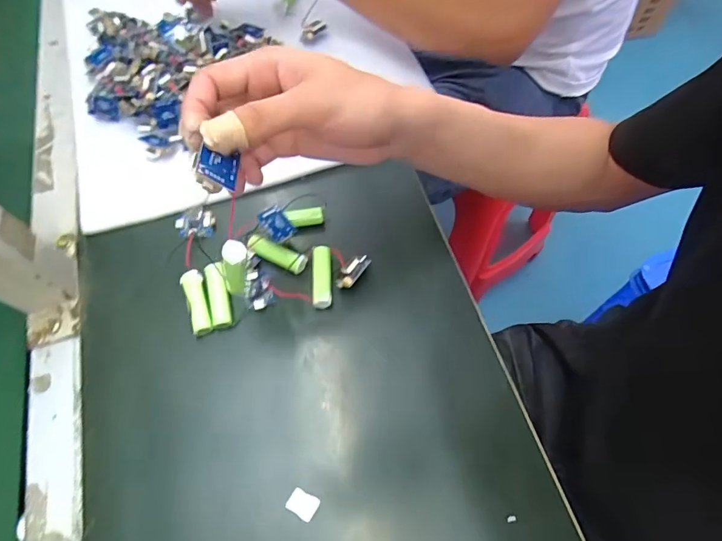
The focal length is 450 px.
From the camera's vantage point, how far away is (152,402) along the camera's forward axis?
41.8 centimetres

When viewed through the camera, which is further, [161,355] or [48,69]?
[48,69]

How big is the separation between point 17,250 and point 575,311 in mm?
1116

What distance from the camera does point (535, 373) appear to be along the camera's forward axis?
0.519 metres

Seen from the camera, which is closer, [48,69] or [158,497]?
[158,497]

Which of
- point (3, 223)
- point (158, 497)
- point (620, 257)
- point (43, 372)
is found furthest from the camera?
point (620, 257)

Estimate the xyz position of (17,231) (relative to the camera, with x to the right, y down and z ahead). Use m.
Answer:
(-0.244, -0.028, 0.313)

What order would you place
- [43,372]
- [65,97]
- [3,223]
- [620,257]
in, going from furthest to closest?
[620,257] → [65,97] → [43,372] → [3,223]

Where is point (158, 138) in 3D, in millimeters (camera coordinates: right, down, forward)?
(-189, -123, 414)

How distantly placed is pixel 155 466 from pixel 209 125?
0.329 m

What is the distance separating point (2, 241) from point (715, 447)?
1.627ft

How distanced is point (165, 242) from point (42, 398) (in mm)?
159

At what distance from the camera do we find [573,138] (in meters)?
0.361

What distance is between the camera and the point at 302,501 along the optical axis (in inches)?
11.47

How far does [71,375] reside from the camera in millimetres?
330

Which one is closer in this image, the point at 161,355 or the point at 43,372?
the point at 43,372

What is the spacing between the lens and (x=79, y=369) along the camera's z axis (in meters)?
0.334

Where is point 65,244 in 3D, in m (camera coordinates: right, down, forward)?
(-0.252, -0.022, 0.377)

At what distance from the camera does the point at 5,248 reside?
0.299 meters

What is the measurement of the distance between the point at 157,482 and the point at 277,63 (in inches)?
14.44

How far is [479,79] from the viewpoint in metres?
0.627

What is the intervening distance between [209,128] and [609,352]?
416 millimetres

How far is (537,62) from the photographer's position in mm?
633
